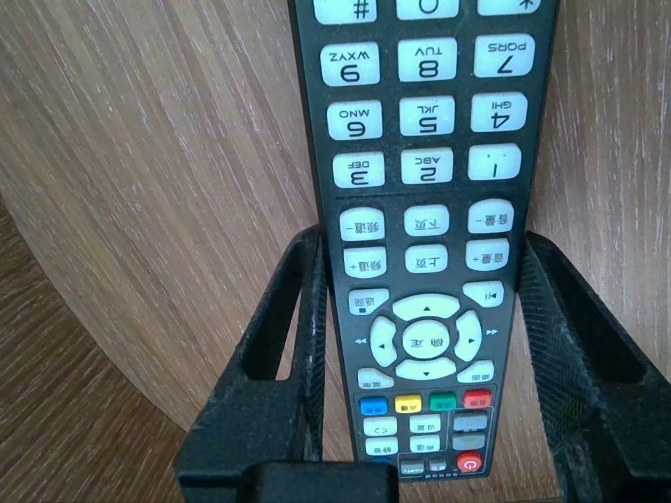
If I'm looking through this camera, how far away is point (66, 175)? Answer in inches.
Roughly 5.9 in
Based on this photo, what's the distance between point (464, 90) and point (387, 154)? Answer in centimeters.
Roughly 2.1 cm
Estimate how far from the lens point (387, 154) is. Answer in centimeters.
Roughly 9.9 cm
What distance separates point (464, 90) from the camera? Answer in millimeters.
Roughly 91 mm
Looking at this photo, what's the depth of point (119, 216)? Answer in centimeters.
Roughly 15.5 cm
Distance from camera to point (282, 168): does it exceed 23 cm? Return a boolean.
False
